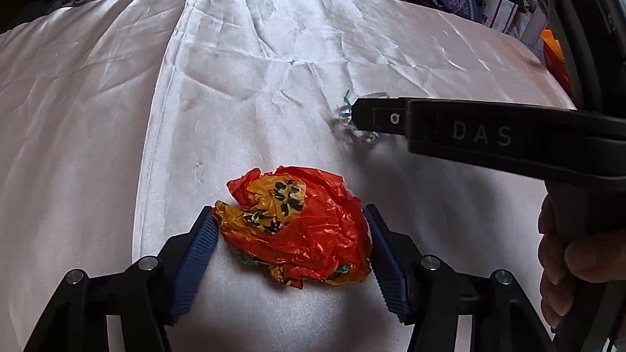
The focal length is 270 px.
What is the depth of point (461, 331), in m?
0.10
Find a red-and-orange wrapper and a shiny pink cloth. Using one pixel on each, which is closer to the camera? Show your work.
Red-and-orange wrapper: pixel (298, 224), depth ≈ 9.6 cm
Shiny pink cloth: pixel (98, 125), depth ≈ 14.6 cm
Comparison: 9.6 < 14.6
Closer to the camera: red-and-orange wrapper
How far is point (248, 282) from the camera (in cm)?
11.2
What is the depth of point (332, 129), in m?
0.17
